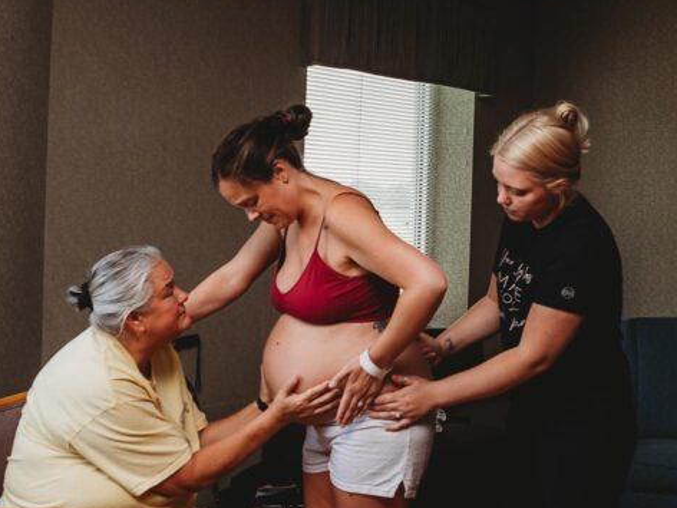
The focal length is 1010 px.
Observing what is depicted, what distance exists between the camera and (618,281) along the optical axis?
2.42m

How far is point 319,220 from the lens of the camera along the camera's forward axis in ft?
8.01

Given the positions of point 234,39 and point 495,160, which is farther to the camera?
point 234,39

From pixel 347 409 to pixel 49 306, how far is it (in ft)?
5.25

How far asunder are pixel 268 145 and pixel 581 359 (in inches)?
35.5

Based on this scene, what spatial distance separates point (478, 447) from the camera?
4484mm

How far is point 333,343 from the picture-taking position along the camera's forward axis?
2.42 m

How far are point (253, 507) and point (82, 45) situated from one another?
1.84m

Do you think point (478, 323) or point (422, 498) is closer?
point (478, 323)

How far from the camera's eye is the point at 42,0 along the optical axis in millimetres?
3328

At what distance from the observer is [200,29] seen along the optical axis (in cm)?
403

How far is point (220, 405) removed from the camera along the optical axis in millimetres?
4219

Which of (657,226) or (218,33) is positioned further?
(657,226)

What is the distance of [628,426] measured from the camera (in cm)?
243

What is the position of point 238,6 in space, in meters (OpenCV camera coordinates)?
(-0.41, -1.03, 4.19)

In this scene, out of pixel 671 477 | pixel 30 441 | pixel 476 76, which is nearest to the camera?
pixel 30 441

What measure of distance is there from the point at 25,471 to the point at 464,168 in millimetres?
3610

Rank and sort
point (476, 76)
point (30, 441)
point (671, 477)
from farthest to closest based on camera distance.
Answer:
point (476, 76) > point (671, 477) > point (30, 441)

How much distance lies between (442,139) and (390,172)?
50 cm

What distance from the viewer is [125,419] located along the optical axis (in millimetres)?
2273

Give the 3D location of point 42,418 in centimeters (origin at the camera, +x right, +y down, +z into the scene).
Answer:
(-67, 37, 233)

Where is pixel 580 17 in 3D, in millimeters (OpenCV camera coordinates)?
(1391, -1358, 5729)

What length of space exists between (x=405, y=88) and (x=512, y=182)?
3041 mm
